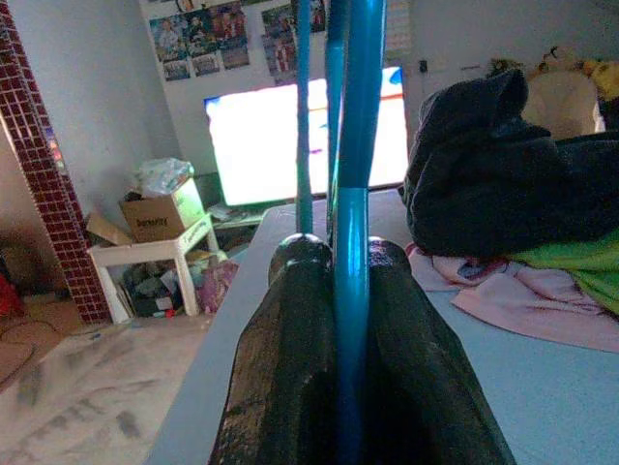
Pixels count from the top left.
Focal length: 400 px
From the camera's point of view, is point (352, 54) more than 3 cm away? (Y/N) Y
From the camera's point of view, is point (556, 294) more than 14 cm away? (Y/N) Y
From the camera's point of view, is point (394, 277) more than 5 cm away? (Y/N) Y
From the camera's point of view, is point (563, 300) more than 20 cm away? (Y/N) Y
